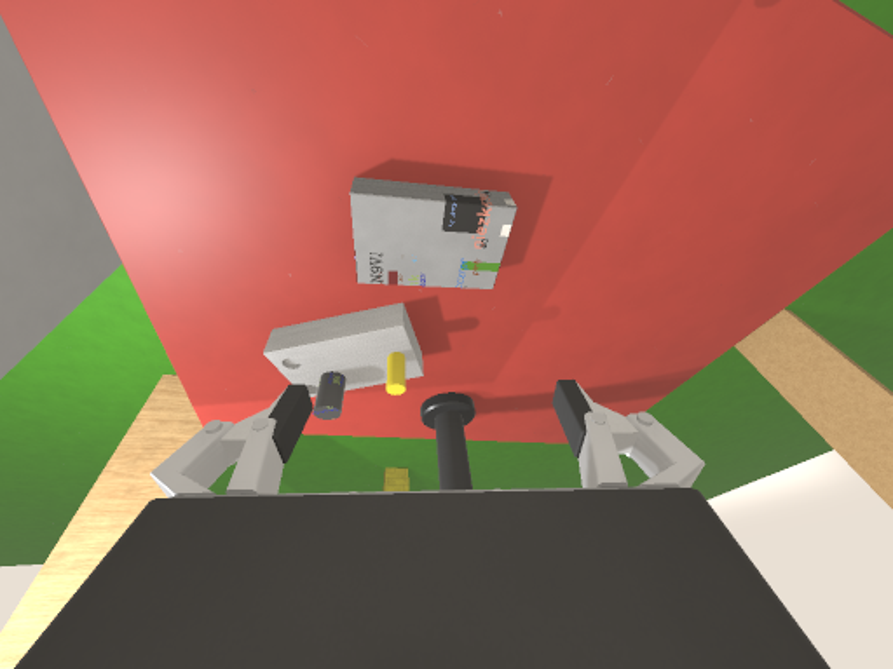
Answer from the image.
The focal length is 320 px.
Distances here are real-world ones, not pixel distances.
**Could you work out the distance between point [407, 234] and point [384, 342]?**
About 12.9 cm.

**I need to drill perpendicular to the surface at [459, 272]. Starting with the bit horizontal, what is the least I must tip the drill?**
About 90 deg.

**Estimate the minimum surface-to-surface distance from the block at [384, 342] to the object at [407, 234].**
About 4.8 cm.

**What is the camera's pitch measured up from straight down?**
About 47 deg.

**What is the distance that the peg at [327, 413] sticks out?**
About 4.7 cm.

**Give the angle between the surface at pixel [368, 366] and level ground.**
About 0 deg.

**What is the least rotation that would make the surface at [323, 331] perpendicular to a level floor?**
About 1 deg.

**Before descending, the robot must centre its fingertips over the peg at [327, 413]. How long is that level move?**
About 24.2 cm.

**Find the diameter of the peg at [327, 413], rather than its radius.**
About 3.0 cm.

